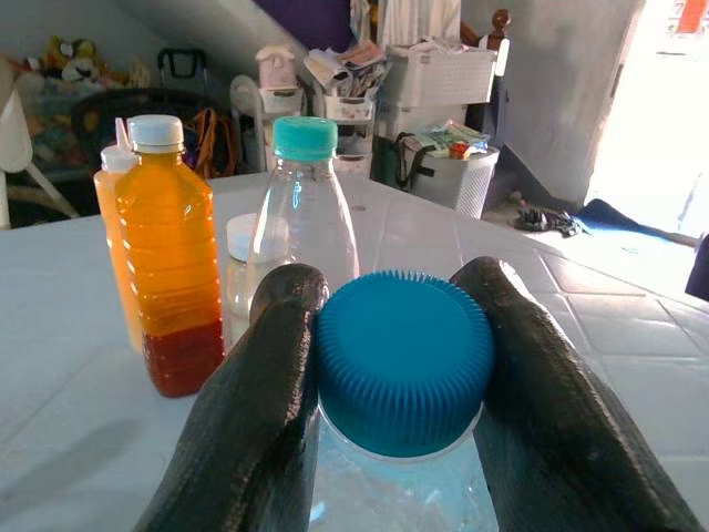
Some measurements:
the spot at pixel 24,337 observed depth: 384 mm.
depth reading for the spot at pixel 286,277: 89 mm.
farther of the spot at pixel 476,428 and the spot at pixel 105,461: The spot at pixel 105,461.
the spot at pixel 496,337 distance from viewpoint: 74 mm.
